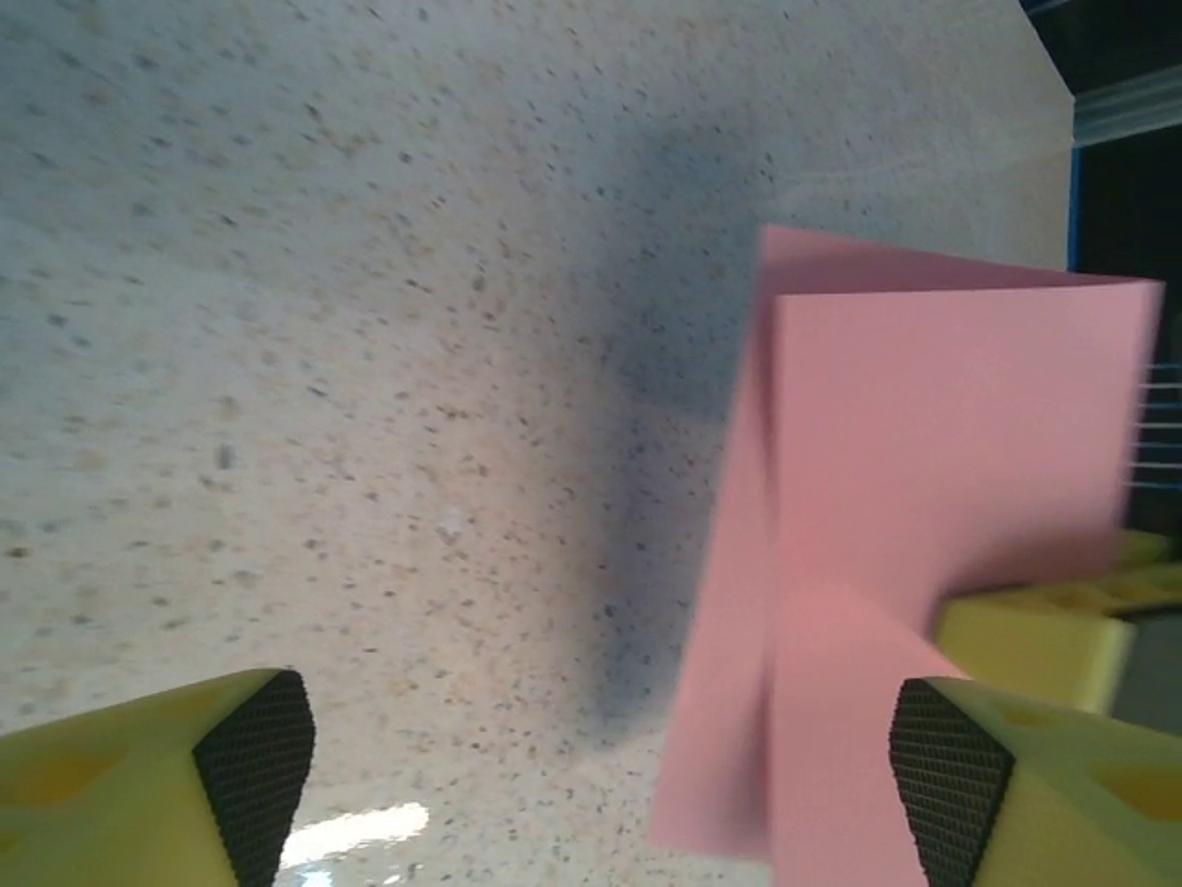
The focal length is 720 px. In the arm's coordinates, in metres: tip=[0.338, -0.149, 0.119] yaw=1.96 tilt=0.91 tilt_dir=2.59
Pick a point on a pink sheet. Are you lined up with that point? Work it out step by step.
Pink sheet: at (933, 416)
Going straight down, the gripper lands at: (272, 589)
Offset right in the picture ≈ 0.111 m
Offset up in the picture ≈ 0.041 m
Picture right, in the arm's axes = (cos(yaw), sin(yaw)) = (cos(1.96), sin(1.96)) = (-0.379, 0.925)
Picture up, in the arm's axes = (-sin(yaw), cos(yaw)) = (-0.925, -0.379)
Move = offset right × picture right + offset up × picture up = 0.111 × (-0.379, 0.925) + 0.041 × (-0.925, -0.379) = (-0.080, 0.087) m
New position = tip + move = (0.338, -0.149) + (-0.080, 0.087) = (0.258, -0.062) m
Length of the move = √((-0.080)² + 0.087²) = 0.118 m
Lined up (within 0.02 m)? 0.118 ≥ 0.02, so no
